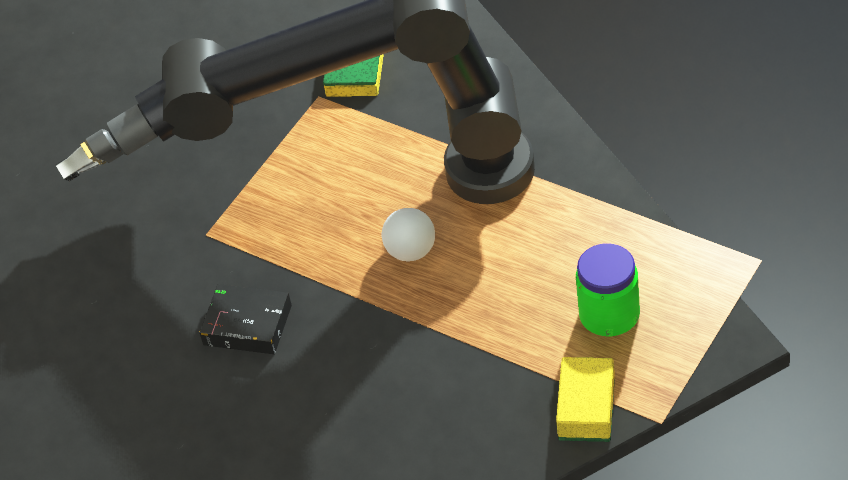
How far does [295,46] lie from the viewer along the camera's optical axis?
8.139 feet

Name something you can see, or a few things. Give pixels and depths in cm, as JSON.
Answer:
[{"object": "sponge", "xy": [585, 399], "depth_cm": 237.3}, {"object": "ball", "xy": [408, 234], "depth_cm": 253.4}]

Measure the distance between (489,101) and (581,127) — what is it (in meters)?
0.220

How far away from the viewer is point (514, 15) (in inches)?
152.20

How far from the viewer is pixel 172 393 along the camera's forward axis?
2496mm

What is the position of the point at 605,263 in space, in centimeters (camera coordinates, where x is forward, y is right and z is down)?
(242.1, 21.3, 2.8)

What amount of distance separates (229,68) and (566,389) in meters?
0.573

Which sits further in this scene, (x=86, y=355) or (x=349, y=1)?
(x=349, y=1)

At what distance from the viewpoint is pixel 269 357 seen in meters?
2.514

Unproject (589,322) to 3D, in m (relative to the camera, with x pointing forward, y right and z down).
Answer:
(2.461, 0.197, 0.098)

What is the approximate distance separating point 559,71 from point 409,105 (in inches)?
41.20

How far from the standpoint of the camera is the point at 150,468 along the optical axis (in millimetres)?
2429

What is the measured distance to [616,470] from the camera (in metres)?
3.202

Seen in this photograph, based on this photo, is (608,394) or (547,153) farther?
(547,153)

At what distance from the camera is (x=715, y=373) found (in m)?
2.424

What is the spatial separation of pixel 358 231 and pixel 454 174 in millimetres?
142

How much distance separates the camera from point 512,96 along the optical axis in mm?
2550

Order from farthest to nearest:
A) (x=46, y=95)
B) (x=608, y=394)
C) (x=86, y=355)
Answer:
(x=46, y=95)
(x=86, y=355)
(x=608, y=394)
